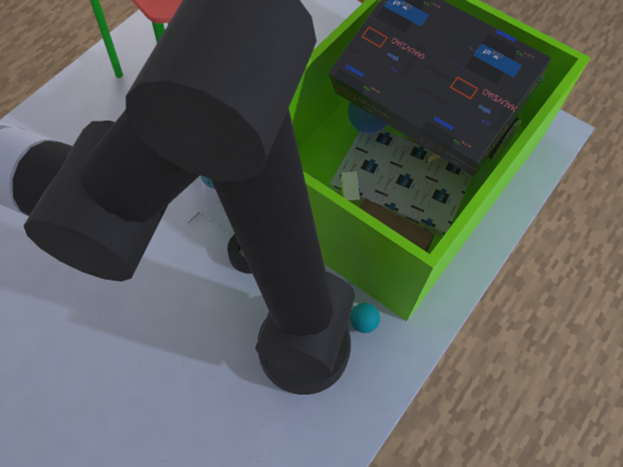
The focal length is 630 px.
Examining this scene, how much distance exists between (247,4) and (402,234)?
0.514 meters

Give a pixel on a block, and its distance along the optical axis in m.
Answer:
[350,187], 0.893 m

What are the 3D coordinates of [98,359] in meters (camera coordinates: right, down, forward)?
(-0.275, 0.164, 0.809)

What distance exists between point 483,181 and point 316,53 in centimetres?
32.2

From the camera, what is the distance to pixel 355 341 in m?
0.835

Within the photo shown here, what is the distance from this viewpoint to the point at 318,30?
1.100m

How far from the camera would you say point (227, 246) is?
34.35 inches

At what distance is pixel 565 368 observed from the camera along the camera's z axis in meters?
1.748

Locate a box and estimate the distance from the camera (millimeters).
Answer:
(438,77), 789 millimeters

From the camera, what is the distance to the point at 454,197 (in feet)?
3.034

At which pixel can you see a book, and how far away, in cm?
(405,180), 93.6 cm

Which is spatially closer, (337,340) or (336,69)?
(337,340)

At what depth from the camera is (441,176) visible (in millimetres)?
942

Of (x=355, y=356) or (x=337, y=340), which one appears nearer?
(x=337, y=340)

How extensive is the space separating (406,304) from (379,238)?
0.126 metres

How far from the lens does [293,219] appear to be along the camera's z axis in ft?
1.631

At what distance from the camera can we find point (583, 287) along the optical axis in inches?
73.45

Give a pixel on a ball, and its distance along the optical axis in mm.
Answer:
(364, 318), 810 mm

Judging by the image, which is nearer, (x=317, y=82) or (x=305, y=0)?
(x=317, y=82)

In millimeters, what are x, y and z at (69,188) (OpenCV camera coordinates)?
(-182, -34, 468)

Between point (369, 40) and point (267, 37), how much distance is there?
0.479m
